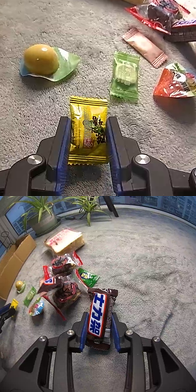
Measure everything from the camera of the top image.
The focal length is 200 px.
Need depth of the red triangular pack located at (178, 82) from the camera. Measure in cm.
15.7 centimeters
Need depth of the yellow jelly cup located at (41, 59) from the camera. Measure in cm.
15.2 centimeters
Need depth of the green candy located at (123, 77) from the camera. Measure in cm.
16.7 centimeters
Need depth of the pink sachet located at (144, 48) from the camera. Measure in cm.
19.2 centimeters
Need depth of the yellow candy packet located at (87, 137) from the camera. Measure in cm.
11.6 centimeters
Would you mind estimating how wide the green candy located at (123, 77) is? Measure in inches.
0.9 inches
